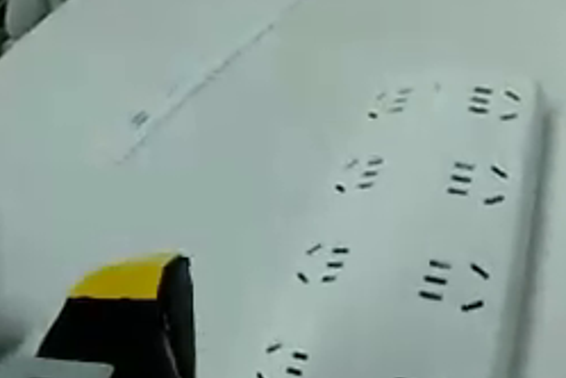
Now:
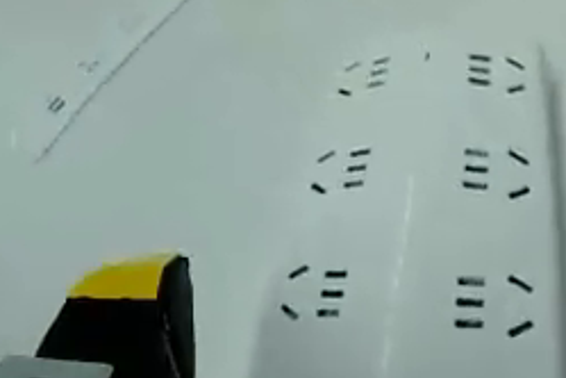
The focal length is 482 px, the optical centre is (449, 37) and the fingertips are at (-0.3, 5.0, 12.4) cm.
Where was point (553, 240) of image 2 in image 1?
[519, 240]
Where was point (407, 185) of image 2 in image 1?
[405, 188]
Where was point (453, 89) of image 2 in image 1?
[455, 115]
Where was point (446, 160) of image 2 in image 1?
[438, 171]
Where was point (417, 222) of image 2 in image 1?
[407, 216]
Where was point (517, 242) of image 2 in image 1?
[484, 239]
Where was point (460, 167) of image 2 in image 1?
[448, 177]
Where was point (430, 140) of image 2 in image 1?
[428, 154]
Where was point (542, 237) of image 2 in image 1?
[507, 237]
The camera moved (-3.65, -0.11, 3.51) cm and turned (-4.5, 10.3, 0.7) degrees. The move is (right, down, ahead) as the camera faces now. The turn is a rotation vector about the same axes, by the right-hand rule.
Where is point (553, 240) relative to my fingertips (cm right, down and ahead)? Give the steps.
Match in image 1: (519, 240)
Lens distortion: noticeable, but triangulation still works here
Corrected for the turn = (519, 240) rotated by (4.5, -10.3, -0.7) degrees = (433, 195)
Parallax in x = 433 − 553 = -120 px
Pixels from centre = 433 − 449 = -16 px
Depth = (focal length × move right − pixels from centre × move ahead) / parallax = (482 × (-3.65) − (-16) × 3.51) / (-120) = (-1759.3 − (-56.16)) / (-120) = -1703.14 / (-120) = 14.2 cm
Right of the camera ≈ 3.3 cm
Down from the camera ≈ 6.5 cm
From the fingertips = (right, down, depth) − fingertips = (3.3, 6.5, 14.2) − (-0.3, 5.0, 12.4) = (3.6, 1.5, 1.8) cm
Would closing now pinch that exact spot? no
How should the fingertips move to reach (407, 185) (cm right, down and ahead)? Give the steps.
Match in image 1: (405, 188)
Lens distortion: small
Corrected for the turn = (405, 188) rotated by (4.5, -10.3, -0.7) degrees = (319, 153)
Parallax in x = 319 − 407 = -88 px
Pixels from centre = 319 − 449 = -130 px
Depth = (focal length × move right − pixels from centre × move ahead) / parallax = (482 × (-3.65) − (-130) × 3.51) / (-88) = (-1759.3 − (-456.3)) / (-88) = -1303 / (-88) = 14.8 cm
Right of the camera ≈ -1.4 cm
Down from the camera ≈ 4.7 cm
From the fingertips = (right, down, depth) − fingertips = (-1.4, 4.7, 14.8) − (-0.3, 5.0, 12.4) = (-1.1, -0.3, 2.4) cm
Would closing now pinch that exact spot? no
